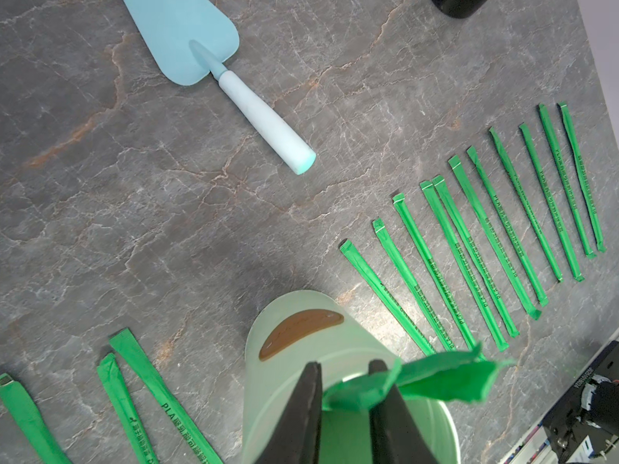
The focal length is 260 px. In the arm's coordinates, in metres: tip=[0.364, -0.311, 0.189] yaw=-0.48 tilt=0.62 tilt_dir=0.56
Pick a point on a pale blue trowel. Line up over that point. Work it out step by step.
Pale blue trowel: pixel (191, 36)
Where the gripper would land: (294, 311)
Gap right in the picture ≈ -0.082 m
Gap up in the picture ≈ 0.211 m
Picture right, in the arm's axes = (cos(yaw), sin(yaw)) = (cos(-0.48), sin(-0.48)) = (0.887, -0.462)
Picture up, in the arm's axes = (-sin(yaw), cos(yaw)) = (0.462, 0.887)
Move = gap right × picture right + gap up × picture up = -0.082 × (0.887, -0.462) + 0.211 × (0.462, 0.887) = (0.025, 0.225) m
New position = tip + move = (0.364, -0.311) + (0.025, 0.225) = (0.389, -0.086) m
Distance to move = √(0.025² + 0.225²) = 0.226 m
Lined up to begin with (within 0.02 m)? 0.226 ≥ 0.02, so no
